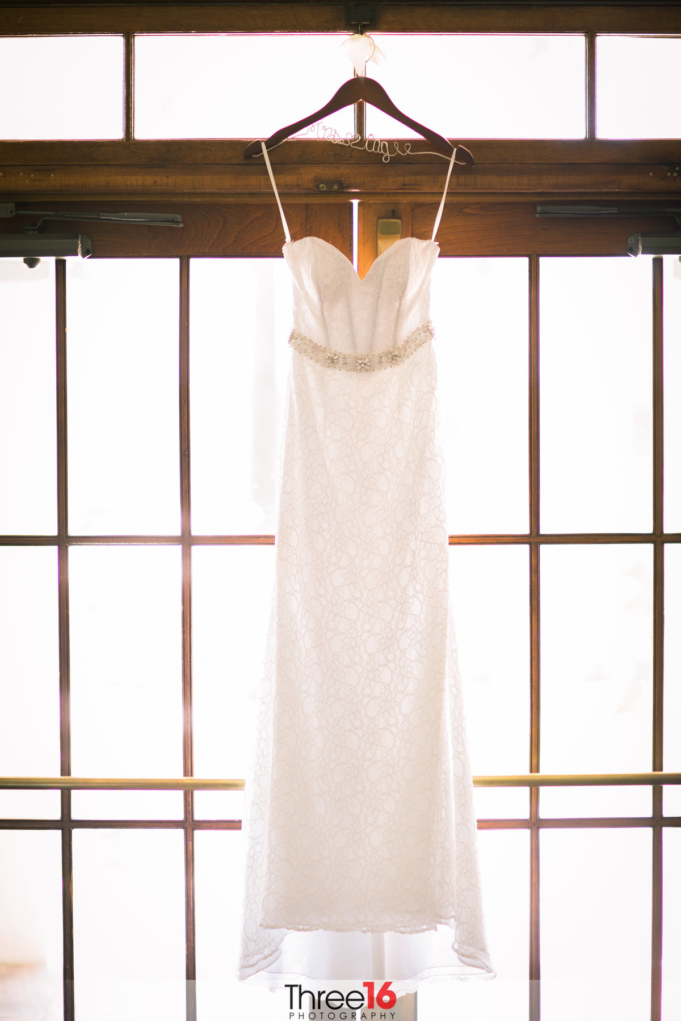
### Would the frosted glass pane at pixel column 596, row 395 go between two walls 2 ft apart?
Yes.

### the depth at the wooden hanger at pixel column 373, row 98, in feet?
4.4

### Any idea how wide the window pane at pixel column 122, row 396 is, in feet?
0.8

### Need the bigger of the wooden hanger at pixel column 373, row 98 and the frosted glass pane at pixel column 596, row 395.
frosted glass pane

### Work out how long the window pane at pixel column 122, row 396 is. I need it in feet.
2.0

